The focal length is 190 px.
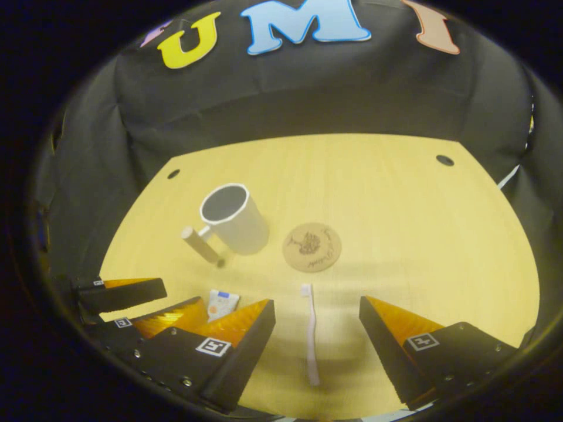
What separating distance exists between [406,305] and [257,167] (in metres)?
0.469

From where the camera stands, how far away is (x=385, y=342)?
71 millimetres

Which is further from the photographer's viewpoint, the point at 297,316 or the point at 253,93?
the point at 253,93

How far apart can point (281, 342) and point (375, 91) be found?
64.7cm

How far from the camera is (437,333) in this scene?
4.8 centimetres

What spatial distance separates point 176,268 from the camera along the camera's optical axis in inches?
12.10

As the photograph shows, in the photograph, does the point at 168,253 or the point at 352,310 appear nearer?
the point at 352,310

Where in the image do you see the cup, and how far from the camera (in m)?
[234,218], 0.230 m

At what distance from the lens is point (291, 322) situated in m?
0.207

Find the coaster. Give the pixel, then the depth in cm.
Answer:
(311, 247), 27.8 cm

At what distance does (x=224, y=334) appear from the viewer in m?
0.085

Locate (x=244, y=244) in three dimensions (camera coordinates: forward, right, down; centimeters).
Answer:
(27.0, -5.5, 5.5)

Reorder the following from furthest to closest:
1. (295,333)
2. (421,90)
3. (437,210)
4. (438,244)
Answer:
1. (421,90)
2. (437,210)
3. (438,244)
4. (295,333)

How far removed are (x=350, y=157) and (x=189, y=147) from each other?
638 mm

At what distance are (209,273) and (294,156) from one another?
1.264 ft

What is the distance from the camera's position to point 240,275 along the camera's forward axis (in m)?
0.274

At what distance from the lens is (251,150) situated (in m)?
0.576

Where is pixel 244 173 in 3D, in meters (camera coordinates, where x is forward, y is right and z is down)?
(0.481, -0.099, -0.110)

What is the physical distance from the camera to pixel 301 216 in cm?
33.2
